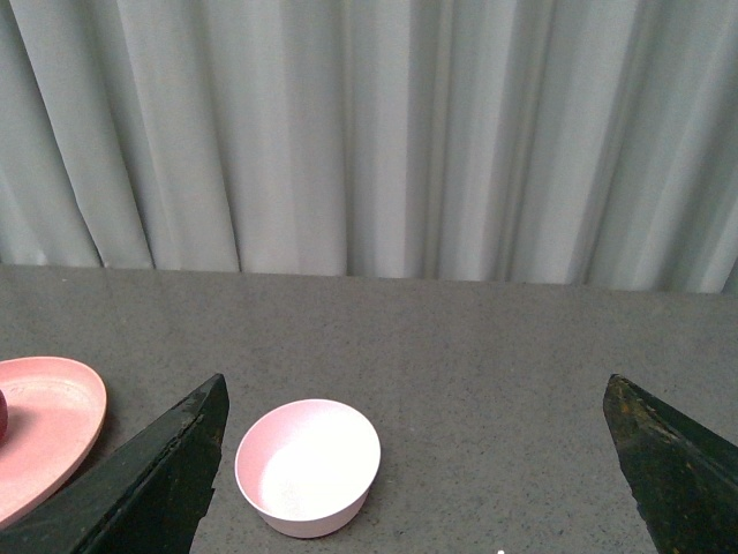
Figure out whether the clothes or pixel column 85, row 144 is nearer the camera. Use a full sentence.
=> I can't tell, because I don't see any clothes.
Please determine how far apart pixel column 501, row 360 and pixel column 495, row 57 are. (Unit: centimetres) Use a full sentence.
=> The real-world distance between pixel column 501, row 360 and pixel column 495, row 57 is approximately 38.4 cm.
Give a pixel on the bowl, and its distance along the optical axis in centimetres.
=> column 308, row 464, 43.0 cm
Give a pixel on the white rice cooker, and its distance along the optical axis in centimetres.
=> I can't answer that: there isn't a white rice cooker in the photo.
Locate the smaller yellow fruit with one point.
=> There isn't a smaller yellow fruit in this view.
